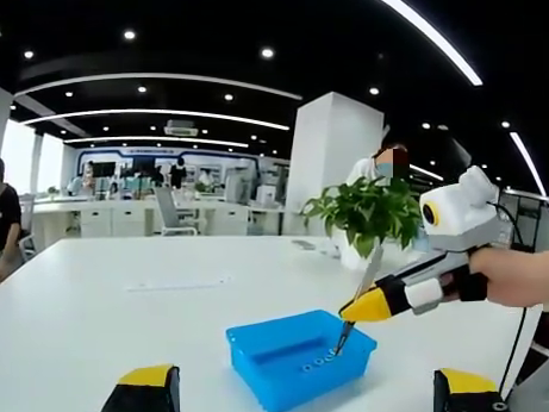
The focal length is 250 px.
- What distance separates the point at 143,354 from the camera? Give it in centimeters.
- 27.9 centimeters.
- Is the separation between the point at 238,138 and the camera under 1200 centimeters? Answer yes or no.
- Yes.
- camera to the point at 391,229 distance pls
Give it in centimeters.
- 69.8 centimeters.
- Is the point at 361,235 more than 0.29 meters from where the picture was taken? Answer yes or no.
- Yes.
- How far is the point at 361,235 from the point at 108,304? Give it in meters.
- 0.696 meters.
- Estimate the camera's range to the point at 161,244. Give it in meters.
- 0.909 meters.
